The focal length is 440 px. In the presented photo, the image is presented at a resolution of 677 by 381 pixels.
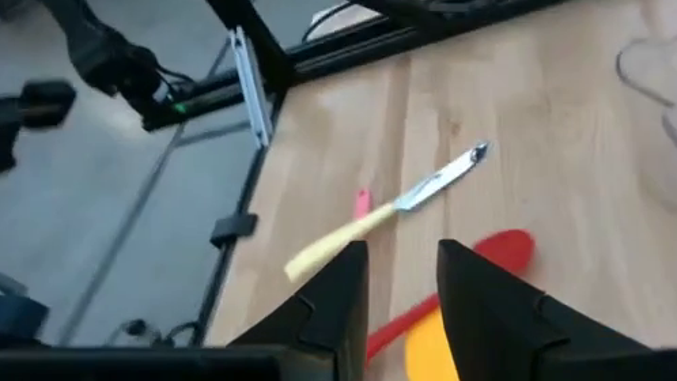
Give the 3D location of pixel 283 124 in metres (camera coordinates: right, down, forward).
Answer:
(-0.071, -0.086, 0.579)

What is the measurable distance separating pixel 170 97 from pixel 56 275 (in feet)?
6.74

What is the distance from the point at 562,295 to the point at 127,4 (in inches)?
227.28

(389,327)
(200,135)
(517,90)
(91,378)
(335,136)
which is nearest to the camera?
(91,378)

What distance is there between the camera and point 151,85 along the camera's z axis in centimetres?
69.8

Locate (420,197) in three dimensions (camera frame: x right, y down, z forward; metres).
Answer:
(0.073, 0.007, 0.388)

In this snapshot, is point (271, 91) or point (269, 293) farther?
point (271, 91)

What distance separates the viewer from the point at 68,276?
224.7cm

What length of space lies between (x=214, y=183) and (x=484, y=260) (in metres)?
2.17

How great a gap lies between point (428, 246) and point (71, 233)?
2.67m

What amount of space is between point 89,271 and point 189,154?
76.1 cm

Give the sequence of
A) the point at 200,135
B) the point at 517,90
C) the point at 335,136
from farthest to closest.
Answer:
the point at 200,135, the point at 335,136, the point at 517,90

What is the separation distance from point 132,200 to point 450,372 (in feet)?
8.06

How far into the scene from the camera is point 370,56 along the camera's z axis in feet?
1.85

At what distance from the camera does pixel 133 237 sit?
2.20 metres

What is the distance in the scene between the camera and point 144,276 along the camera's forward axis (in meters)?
1.96

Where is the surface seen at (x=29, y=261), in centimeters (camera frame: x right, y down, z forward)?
(-173.5, 40.0, 254.8)

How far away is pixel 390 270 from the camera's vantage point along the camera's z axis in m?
0.36

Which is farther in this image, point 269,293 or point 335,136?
point 335,136

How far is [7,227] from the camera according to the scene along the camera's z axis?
2981 mm

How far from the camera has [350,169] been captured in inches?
18.25

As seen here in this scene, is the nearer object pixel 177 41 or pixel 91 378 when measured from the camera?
pixel 91 378

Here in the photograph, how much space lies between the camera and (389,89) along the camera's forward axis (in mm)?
518
